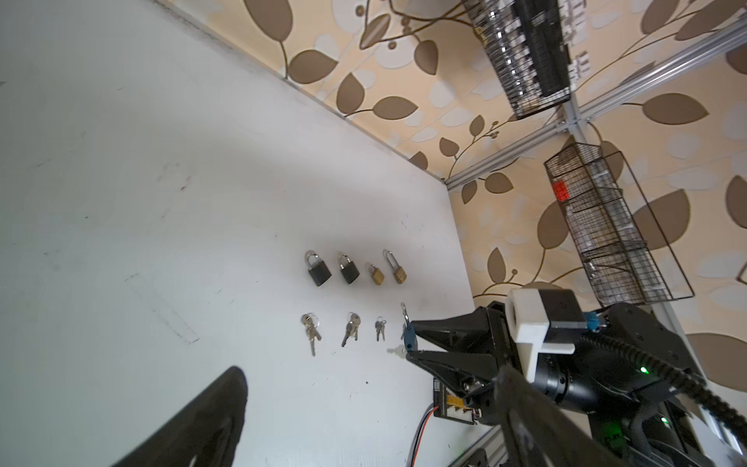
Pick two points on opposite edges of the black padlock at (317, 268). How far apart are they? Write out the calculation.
Physical span ≈ 5.4 cm
Endpoints: (307, 252), (325, 281)
Span in pixels = √((325 - 307)² + (281 - 252)²) = 34 px
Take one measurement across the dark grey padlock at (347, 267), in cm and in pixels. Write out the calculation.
Physical span ≈ 5.1 cm
Endpoints: (339, 255), (355, 279)
Span in pixels = √((355 - 339)² + (279 - 255)²) = 29 px
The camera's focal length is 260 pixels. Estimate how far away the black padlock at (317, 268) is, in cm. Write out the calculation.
Depth = focal length · physical span / span in pixels = 260 · 5.4 / 34 = 41.3 cm
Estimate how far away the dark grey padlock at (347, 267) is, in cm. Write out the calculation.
Depth = focal length · physical span / span in pixels = 260 · 5.1 / 29 = 45.7 cm
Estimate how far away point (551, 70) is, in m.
0.41
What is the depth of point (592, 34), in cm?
55.2
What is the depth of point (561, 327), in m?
0.19
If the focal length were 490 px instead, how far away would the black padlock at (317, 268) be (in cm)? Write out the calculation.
Depth = focal length · physical span / span in pixels = 490 · 5.4 / 34 = 77.8 cm
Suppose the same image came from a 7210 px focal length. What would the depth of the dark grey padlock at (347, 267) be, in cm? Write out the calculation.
Depth = focal length · physical span / span in pixels = 7210 · 5.1 / 29 = 1268.0 cm
